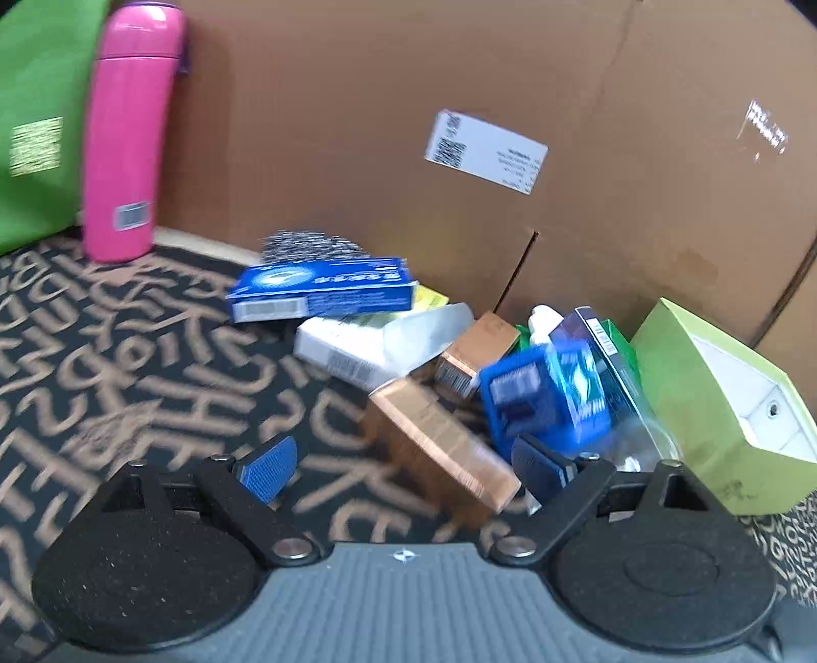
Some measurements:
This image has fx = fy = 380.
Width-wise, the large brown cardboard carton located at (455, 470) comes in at 3.5 cm.
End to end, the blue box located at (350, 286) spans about 11.2 cm.
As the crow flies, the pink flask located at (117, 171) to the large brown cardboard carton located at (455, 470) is 28.4 cm.
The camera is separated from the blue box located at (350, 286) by 21.7 cm.
